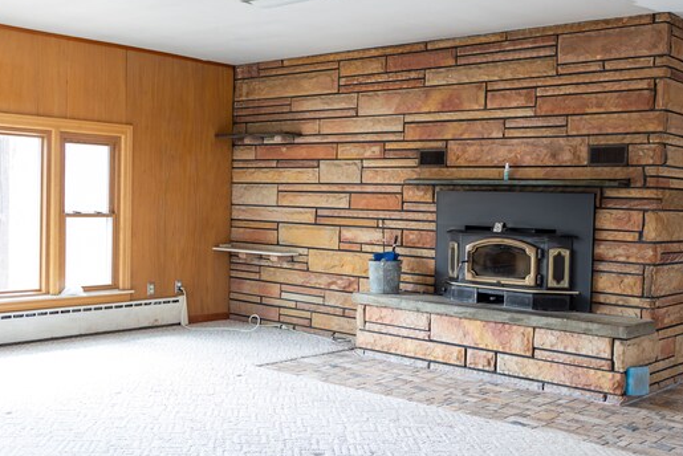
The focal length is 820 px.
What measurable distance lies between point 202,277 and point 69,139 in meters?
1.86

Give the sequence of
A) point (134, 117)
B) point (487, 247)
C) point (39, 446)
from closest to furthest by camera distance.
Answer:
1. point (39, 446)
2. point (487, 247)
3. point (134, 117)

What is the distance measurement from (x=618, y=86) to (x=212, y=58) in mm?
3744

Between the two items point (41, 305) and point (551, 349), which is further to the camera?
point (41, 305)

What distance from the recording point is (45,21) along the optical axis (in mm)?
6146

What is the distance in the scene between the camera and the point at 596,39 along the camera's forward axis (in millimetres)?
5735

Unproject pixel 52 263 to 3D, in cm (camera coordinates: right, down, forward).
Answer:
(-237, 29, 667)

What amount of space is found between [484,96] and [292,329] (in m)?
2.81

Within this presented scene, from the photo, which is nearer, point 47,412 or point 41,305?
point 47,412

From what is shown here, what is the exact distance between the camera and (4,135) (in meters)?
6.45

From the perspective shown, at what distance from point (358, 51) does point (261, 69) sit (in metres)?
1.19

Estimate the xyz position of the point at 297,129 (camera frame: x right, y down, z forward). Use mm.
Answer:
(-401, -903, 7543)

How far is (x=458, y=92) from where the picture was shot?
6.44 m

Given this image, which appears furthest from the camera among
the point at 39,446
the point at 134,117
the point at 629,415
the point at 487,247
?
the point at 134,117

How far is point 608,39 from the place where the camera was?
5678 mm

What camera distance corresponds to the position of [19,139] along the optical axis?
21.5 feet

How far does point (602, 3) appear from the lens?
17.3 feet

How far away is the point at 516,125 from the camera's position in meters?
6.11

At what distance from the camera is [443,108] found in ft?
21.4

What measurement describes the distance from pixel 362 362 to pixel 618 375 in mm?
1894

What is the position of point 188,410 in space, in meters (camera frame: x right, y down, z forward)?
(-0.88, 1.05, 4.69)

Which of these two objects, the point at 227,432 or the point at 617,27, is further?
the point at 617,27

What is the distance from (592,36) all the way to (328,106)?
2410 mm
